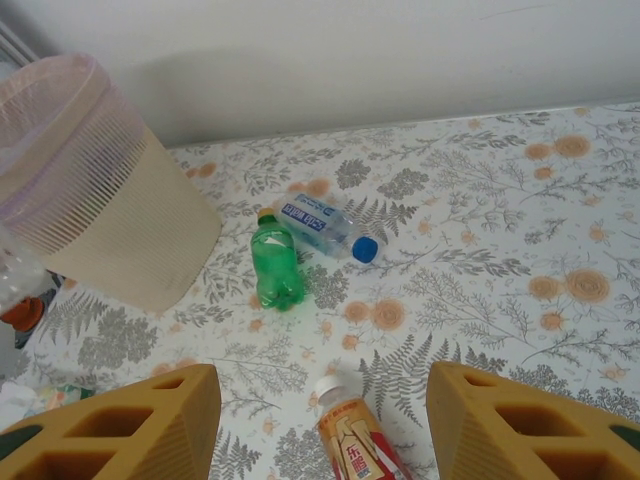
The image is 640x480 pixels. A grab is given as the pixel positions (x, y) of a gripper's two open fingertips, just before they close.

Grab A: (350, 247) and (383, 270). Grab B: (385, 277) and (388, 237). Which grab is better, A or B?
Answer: A

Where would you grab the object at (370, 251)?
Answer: [[345, 255], [392, 254]]

